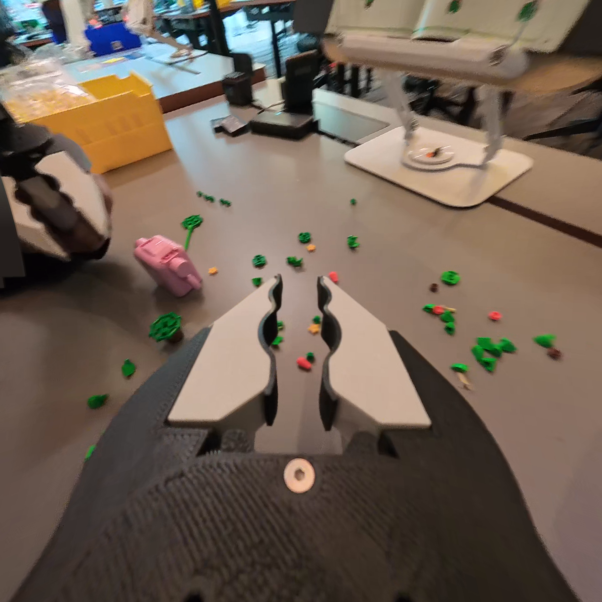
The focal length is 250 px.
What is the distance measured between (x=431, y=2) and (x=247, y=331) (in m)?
0.340

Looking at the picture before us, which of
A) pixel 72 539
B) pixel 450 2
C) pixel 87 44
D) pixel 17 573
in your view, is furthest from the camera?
pixel 87 44

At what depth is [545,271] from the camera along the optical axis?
0.787 feet

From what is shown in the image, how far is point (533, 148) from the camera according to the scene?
37.5 centimetres

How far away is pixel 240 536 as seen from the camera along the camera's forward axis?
0.042 meters

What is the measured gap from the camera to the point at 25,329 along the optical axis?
26.8cm

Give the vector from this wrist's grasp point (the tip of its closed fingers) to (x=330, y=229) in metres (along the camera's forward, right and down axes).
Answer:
(0.162, 0.036, -0.075)

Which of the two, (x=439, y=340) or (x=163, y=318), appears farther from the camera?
(x=163, y=318)

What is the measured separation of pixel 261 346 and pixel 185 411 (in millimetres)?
29

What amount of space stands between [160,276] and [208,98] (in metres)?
0.763

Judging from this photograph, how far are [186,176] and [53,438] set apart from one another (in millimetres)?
409

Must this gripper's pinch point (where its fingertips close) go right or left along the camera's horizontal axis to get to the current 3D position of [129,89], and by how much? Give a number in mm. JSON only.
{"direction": "left", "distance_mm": 390}

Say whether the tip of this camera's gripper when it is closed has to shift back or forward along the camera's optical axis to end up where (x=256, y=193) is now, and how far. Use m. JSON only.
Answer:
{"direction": "forward", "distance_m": 0.231}

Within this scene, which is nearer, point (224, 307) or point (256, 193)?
point (224, 307)

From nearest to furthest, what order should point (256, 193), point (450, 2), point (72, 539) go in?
point (72, 539) → point (450, 2) → point (256, 193)

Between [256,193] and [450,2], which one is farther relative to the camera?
[256,193]

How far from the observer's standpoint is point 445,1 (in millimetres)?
219

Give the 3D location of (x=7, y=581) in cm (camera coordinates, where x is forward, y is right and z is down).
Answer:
(14.9, -17.3, 16.5)

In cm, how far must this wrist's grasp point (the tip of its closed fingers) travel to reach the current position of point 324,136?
46.4

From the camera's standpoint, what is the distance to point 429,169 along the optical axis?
1.171 feet

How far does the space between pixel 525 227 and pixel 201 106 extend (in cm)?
79.1

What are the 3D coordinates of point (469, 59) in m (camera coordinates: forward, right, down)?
(0.209, 0.139, -0.200)

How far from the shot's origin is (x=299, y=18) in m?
0.358

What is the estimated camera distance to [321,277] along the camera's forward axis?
0.135 m

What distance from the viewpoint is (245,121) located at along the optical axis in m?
0.531

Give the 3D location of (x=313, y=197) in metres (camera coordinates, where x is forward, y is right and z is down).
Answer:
(0.362, 0.017, -0.148)
